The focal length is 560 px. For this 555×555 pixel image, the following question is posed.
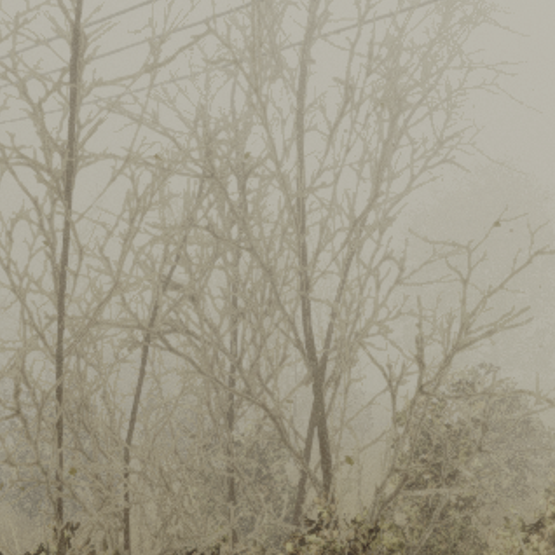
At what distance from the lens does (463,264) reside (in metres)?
30.8

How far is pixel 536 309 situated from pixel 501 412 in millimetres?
23799

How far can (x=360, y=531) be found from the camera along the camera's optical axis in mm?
7161

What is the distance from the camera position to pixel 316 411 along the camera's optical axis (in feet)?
26.4

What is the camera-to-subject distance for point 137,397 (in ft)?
26.0

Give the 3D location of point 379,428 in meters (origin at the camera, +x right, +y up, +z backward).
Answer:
(5.27, -7.36, -28.35)

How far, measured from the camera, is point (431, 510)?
8.69 meters

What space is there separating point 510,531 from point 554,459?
31.6 feet

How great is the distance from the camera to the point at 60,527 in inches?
261

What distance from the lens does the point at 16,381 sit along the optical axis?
235 inches

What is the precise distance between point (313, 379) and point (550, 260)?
2849cm

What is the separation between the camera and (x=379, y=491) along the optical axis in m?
7.09

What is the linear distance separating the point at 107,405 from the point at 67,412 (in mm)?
574

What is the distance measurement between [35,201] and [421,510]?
23.2 feet

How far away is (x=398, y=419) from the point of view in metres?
8.67

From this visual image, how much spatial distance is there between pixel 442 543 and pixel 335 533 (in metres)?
3.26
